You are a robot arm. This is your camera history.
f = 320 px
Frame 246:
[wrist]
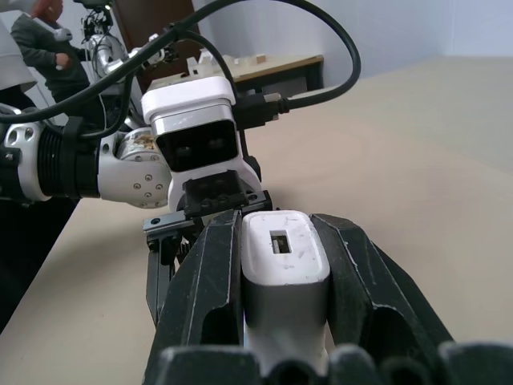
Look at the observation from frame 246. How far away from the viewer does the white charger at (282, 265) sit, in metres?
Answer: about 0.078m
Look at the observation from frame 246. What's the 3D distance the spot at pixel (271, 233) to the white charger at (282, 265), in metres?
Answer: about 0.013m
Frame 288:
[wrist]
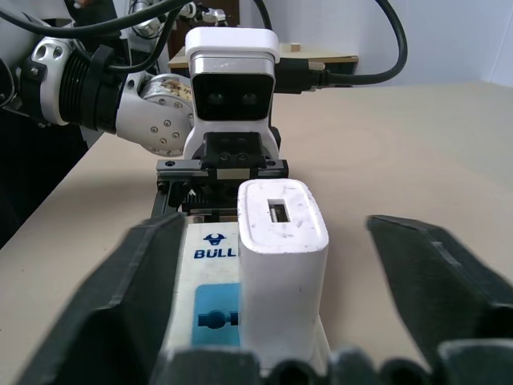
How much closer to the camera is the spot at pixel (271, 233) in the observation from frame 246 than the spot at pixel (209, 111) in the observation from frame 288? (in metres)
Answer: 0.095m
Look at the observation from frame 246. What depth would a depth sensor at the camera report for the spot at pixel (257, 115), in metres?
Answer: about 0.183m
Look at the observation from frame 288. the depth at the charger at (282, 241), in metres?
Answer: about 0.091m
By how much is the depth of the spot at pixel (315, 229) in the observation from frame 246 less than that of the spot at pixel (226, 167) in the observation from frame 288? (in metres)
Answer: 0.087m
